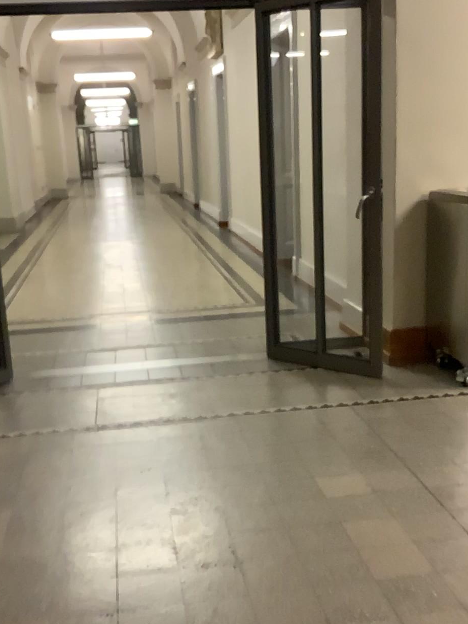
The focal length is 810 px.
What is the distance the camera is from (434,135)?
464 centimetres

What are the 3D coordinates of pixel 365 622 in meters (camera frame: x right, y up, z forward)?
(0.37, -0.87, 2.28)

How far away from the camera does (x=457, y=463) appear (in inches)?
132

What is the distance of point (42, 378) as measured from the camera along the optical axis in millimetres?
4756

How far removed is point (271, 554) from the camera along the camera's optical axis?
8.83 ft

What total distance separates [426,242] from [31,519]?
9.10ft

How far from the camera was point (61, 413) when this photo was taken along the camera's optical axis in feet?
13.7

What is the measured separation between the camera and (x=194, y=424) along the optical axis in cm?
395

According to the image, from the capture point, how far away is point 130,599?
8.08ft

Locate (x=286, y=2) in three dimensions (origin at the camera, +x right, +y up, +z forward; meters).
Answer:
(0.29, 1.71, 4.53)

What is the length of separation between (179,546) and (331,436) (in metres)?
1.16

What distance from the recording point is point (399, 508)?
2.97 meters

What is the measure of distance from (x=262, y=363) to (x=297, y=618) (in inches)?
104

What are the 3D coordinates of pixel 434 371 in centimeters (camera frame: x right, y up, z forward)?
(113, -34, 460)

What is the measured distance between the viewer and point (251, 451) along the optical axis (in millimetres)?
3589
